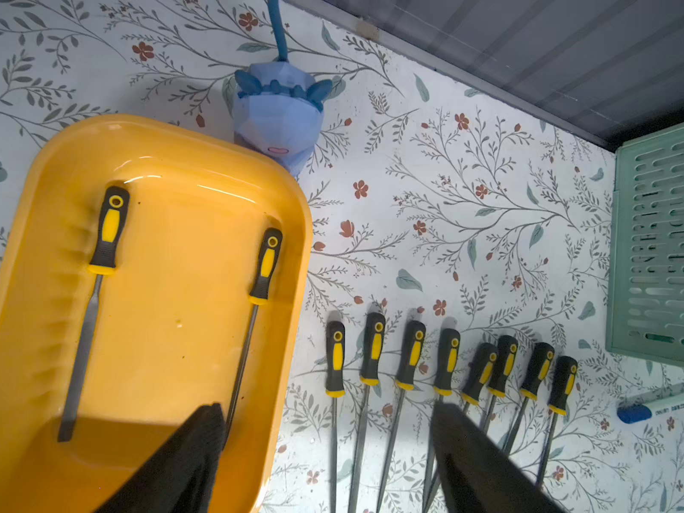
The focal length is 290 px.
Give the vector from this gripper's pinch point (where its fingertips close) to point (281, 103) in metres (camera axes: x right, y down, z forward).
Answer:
(-0.029, -0.132, 0.068)

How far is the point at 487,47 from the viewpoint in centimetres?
33.1

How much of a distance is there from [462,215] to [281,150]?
219mm

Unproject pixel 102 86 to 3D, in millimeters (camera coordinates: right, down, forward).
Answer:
(-189, -125, 212)

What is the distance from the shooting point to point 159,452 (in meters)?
0.069

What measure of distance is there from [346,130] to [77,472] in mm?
336

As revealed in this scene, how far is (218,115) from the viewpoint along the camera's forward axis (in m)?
0.241

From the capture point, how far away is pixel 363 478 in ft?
0.884

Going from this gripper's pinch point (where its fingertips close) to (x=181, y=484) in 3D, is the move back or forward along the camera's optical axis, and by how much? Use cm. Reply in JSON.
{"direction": "back", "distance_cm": 2.5}

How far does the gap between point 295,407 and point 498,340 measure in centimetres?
23.0

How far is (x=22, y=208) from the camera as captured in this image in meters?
0.144

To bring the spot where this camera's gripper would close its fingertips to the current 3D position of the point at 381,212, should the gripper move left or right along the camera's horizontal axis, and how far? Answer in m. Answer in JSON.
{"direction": "right", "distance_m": 0.045}

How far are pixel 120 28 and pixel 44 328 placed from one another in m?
0.220

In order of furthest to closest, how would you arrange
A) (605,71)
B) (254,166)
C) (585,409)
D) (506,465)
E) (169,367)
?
(585,409), (605,71), (169,367), (254,166), (506,465)

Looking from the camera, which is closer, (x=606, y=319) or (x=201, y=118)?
(x=201, y=118)

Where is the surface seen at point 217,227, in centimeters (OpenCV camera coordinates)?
(-10.6, -2.3, 23.6)

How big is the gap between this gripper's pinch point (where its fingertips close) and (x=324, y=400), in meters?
0.181

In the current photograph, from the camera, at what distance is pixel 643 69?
12.88 inches

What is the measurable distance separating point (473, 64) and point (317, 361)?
1.197ft

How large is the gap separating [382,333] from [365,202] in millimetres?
118

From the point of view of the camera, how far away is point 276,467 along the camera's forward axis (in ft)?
0.797

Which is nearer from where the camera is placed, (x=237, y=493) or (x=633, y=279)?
(x=237, y=493)

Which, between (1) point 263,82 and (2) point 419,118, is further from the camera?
(2) point 419,118

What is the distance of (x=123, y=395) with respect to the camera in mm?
207

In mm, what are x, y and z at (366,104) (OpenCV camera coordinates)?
(23, -142, 290)

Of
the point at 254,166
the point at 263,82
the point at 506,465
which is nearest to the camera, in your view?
the point at 506,465

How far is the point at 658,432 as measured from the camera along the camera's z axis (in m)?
0.410
